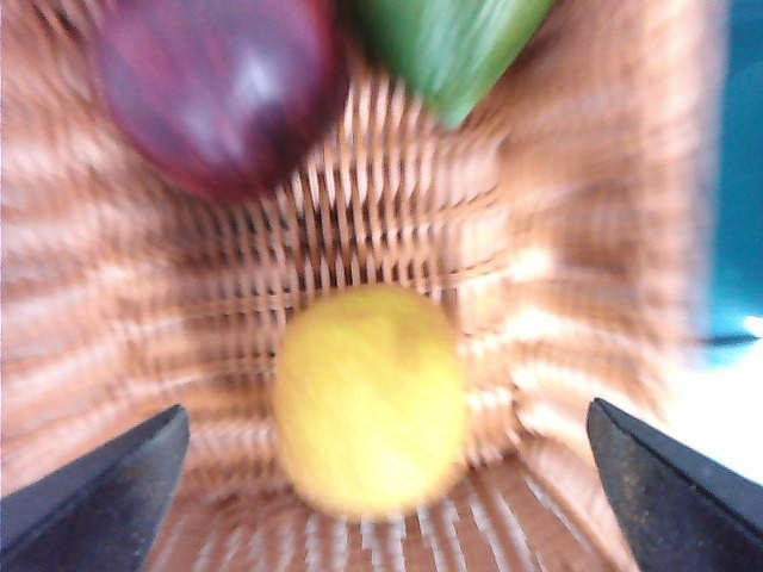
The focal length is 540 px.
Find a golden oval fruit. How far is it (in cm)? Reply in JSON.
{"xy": [371, 399], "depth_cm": 14.0}
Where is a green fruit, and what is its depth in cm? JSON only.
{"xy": [447, 41], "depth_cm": 12.3}
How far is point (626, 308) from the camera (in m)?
0.135
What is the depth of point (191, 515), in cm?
19.9
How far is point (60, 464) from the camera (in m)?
0.162
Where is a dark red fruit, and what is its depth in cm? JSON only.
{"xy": [221, 89], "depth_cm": 11.3}
